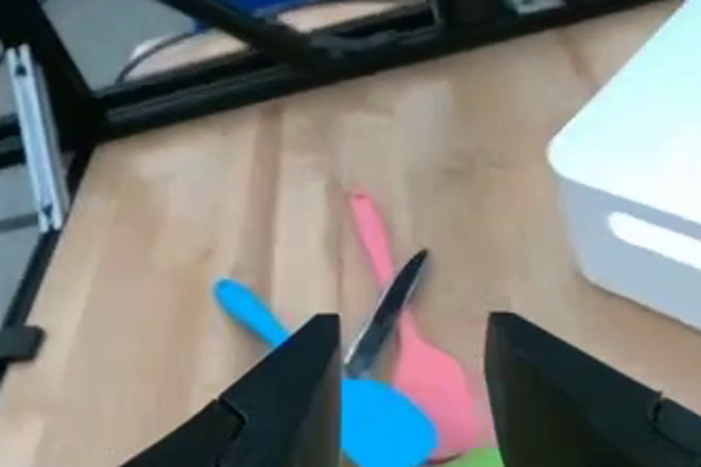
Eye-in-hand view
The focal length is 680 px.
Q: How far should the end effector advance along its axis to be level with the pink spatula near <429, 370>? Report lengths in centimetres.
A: ~21.0 centimetres
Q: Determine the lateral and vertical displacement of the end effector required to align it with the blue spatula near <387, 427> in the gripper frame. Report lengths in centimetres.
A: right by 0.8 centimetres, down by 13.8 centimetres
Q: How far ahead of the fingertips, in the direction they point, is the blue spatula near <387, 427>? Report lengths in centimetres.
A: ~15.9 centimetres
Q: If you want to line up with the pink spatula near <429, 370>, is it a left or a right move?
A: right
